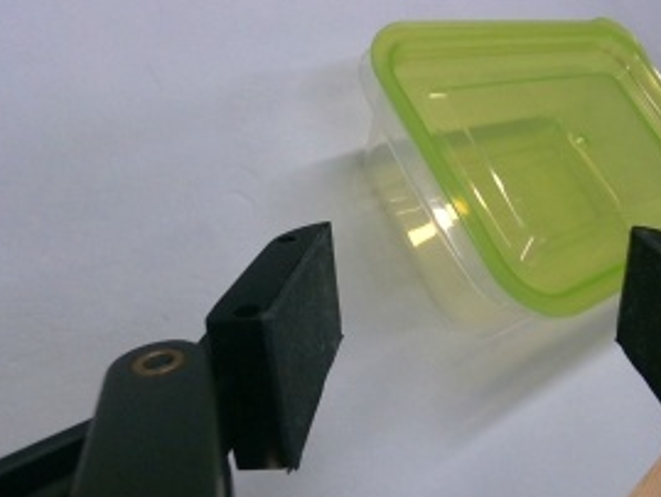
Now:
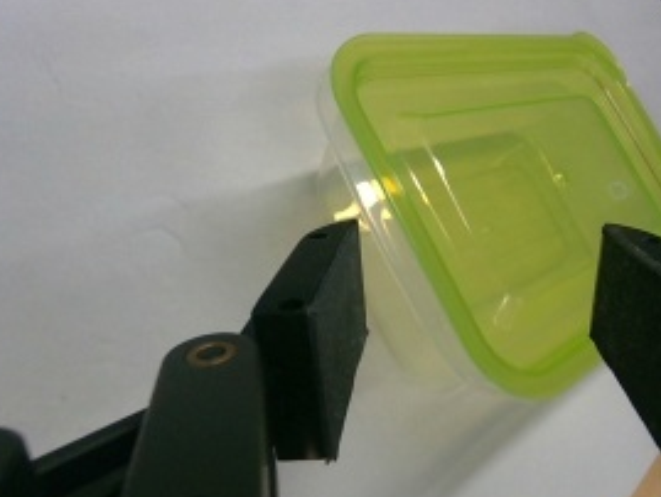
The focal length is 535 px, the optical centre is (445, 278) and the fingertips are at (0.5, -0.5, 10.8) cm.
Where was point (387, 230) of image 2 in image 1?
[432, 198]
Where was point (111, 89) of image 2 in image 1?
[197, 85]
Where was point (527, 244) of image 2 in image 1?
[561, 213]
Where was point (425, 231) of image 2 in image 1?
[466, 200]
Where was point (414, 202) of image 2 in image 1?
[455, 175]
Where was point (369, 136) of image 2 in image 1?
[413, 117]
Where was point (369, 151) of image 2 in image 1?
[414, 131]
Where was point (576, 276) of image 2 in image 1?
[611, 242]
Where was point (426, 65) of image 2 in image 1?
[454, 50]
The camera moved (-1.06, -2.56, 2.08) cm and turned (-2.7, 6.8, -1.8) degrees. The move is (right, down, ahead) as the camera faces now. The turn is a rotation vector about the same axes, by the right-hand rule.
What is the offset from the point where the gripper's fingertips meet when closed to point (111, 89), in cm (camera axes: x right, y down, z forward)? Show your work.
In image 1: (197, 85)
Lens distortion: small
With the camera's turn undone = (197, 85) rotated by (2.7, -6.8, 1.8) degrees = (116, 33)
Parallax in y = 33 − 89 = -56 px
Pixels from centre = 33 − 278 = -245 px
Depth = (focal length × move down − pixels from centre × move ahead) ÷ parallax = (535 × (-2.56) − (-245) × 2.08) ÷ (-56) = (-1369.6 − (-509.6)) ÷ (-56) = -860 ÷ (-56) = 15.4 cm
Right of the camera = (x − centre x) × depth ÷ focal length = (111 − 445) × 15.4 ÷ 535 = -9.6 cm
Down from the camera = (y − centre y) × depth ÷ focal length = (89 − 278) × 15.4 ÷ 535 = -5.4 cm
Offset = (right, down, depth) − fingertips = (-9.6, -5.4, 15.4) − (0.5, -0.5, 10.8) = (-10.1, -4.9, 4.6) cm
Would closing now pinch that exact spot? no
